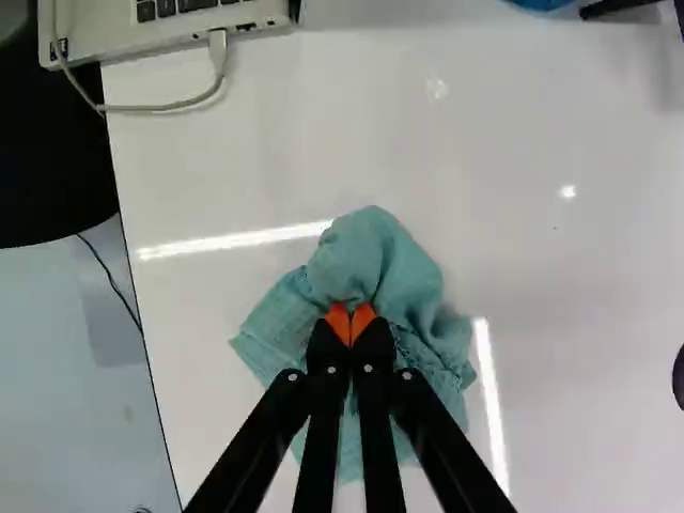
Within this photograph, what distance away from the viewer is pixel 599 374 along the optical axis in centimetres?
22.0

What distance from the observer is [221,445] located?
0.216 metres

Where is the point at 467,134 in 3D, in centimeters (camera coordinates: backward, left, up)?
(-21.4, -9.8, 11.1)

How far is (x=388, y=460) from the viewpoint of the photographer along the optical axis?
89mm

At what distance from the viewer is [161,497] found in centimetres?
101.5

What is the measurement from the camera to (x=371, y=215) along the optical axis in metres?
0.203

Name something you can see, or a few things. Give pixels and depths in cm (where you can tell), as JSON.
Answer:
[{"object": "laptop", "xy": [171, 20], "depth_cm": 19.8}, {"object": "tabletop", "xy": [533, 106], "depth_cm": 21.4}, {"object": "green towel", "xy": [381, 258]}]

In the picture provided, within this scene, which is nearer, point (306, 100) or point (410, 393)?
point (410, 393)

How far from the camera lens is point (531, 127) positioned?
21.5 cm

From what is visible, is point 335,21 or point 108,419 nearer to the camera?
point 335,21

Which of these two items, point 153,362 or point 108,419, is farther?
point 108,419

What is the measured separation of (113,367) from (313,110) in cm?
132.7

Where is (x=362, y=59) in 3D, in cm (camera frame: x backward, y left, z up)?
(-21.1, -0.9, 17.3)

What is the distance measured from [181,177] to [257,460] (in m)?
0.216

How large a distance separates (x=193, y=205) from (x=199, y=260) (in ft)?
0.150

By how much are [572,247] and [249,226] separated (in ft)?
0.906

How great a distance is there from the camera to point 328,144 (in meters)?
0.213

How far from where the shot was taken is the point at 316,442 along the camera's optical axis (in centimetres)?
9.4
